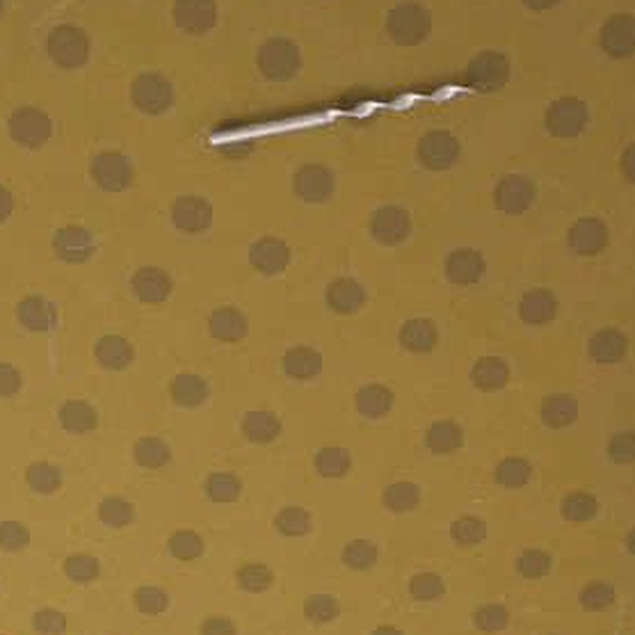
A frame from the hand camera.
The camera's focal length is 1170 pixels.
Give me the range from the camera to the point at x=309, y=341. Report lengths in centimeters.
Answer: 32.0 cm.
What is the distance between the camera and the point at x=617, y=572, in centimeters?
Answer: 35.1 cm.
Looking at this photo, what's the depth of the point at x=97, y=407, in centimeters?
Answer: 32.9 cm.
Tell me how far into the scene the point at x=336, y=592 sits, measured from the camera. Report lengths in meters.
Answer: 0.355 m.
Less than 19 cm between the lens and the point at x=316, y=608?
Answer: No.
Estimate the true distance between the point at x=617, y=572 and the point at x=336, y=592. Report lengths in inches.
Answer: 3.3 in.
